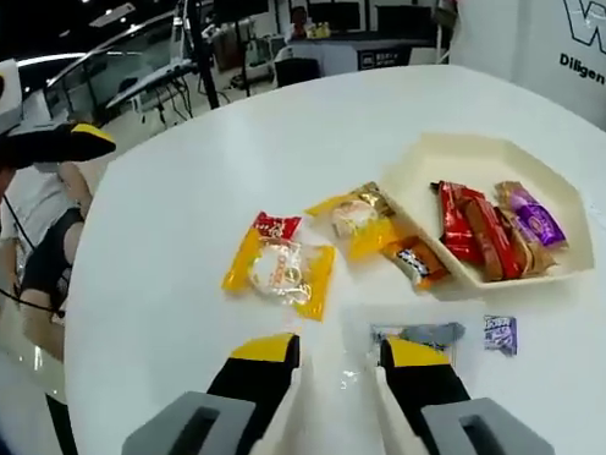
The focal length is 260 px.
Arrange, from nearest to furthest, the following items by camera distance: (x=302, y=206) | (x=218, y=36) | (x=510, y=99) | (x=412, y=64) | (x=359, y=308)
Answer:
(x=359, y=308) < (x=302, y=206) < (x=510, y=99) < (x=412, y=64) < (x=218, y=36)

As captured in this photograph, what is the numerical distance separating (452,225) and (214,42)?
4.503 metres

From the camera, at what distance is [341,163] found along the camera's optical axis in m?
0.286

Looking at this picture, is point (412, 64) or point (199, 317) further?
point (412, 64)

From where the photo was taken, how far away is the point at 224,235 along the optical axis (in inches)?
9.11

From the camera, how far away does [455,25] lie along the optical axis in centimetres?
150.9

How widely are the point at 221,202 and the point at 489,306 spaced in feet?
0.865

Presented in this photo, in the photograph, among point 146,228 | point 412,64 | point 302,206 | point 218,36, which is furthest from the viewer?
point 218,36

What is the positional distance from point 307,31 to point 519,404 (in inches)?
114.92

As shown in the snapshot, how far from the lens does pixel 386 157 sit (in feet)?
0.930

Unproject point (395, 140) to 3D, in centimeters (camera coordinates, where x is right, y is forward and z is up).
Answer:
(11.9, 31.1, 11.6)

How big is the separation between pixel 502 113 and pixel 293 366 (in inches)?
22.37

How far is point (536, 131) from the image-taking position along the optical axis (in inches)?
12.07

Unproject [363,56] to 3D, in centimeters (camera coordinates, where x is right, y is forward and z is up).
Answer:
(45.2, 173.8, 139.9)

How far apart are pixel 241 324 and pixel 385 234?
120mm

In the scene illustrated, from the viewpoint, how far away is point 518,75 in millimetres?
1366

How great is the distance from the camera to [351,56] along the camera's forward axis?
1756 mm

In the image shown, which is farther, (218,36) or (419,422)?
(218,36)

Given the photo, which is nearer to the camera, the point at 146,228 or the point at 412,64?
the point at 146,228

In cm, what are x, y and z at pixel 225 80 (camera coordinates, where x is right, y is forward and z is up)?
(-138.6, 371.8, 244.8)

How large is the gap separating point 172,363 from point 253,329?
6.8 cm

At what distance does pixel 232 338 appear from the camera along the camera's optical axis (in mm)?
159

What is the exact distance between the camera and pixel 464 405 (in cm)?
4.9
